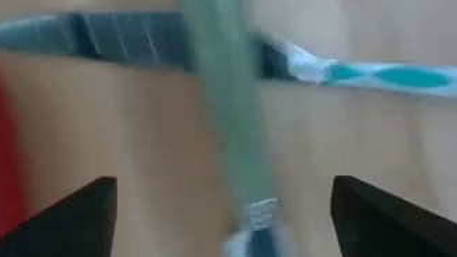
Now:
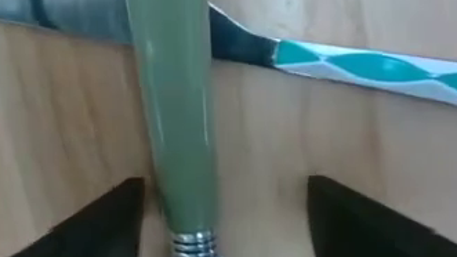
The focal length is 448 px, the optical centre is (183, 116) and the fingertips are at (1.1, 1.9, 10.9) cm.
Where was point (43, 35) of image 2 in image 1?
[146, 71]
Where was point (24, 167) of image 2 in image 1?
[137, 175]
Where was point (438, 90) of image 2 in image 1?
out of view
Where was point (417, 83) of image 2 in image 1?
[447, 87]
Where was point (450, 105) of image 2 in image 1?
out of view
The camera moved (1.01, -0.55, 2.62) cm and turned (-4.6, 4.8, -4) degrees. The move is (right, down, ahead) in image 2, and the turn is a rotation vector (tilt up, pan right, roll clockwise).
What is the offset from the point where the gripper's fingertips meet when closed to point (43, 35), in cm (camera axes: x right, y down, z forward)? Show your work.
In image 1: (146, 71)
Lens distortion: small
Corrected for the turn = (146, 71) rotated by (4.6, -4.8, 4) degrees = (112, 30)
Parallax in x = 112 - 43 = 69 px
Pixels from centre = 112 - 183 = -71 px
Depth = (focal length * move right - pixels from centre * move ahead) / parallax = (448 * 1.01 - (-71) * 2.62) / 69 = (452.48 - (-186.02)) / 69 = 638.5 / 69 = 9.3 cm
Right of the camera = (x - centre x) * depth / focal length = (43 - 183) * 9.3 / 448 = -2.9 cm
Down from the camera = (y - centre y) * depth / focal length = (35 - 116) * 9.3 / 448 = -1.7 cm
Offset = (right, down, depth) - fingertips = (-2.9, -1.7, 9.3) - (1.1, 1.9, 10.9) = (-4.0, -3.6, -1.6) cm
Is that point where the fingertips would close? no
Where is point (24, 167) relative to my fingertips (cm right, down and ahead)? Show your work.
In image 1: (137, 175)
Lens distortion: small
Corrected for the turn = (137, 175) rotated by (4.6, -4.8, 4) degrees = (96, 135)
Parallax in x = 96 - 24 = 72 px
Pixels from centre = 96 - 183 = -87 px
Depth = (focal length * move right - pixels from centre * move ahead) / parallax = (448 * 1.01 - (-87) * 2.62) / 72 = (452.48 - (-227.94)) / 72 = 680.42 / 72 = 9.5 cm
Right of the camera = (x - centre x) * depth / focal length = (24 - 183) * 9.5 / 448 = -3.4 cm
Down from the camera = (y - centre y) * depth / focal length = (167 - 116) * 9.5 / 448 = 1.1 cm
Offset = (right, down, depth) - fingertips = (-3.4, 1.1, 9.5) - (1.1, 1.9, 10.9) = (-4.5, -0.8, -1.4) cm
Is that point where the fingertips would close? maybe
